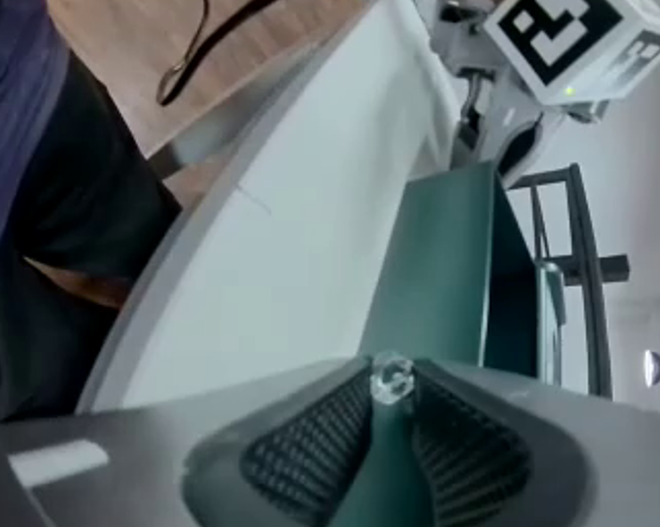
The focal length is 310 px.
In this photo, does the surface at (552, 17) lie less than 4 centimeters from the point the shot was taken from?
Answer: No
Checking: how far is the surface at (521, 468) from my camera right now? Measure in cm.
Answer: 5.4
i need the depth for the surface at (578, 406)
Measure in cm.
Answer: 5.9
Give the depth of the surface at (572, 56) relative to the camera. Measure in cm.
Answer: 7.4
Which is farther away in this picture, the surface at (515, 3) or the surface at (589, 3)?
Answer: surface at (515, 3)
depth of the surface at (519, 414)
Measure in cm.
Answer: 6.4
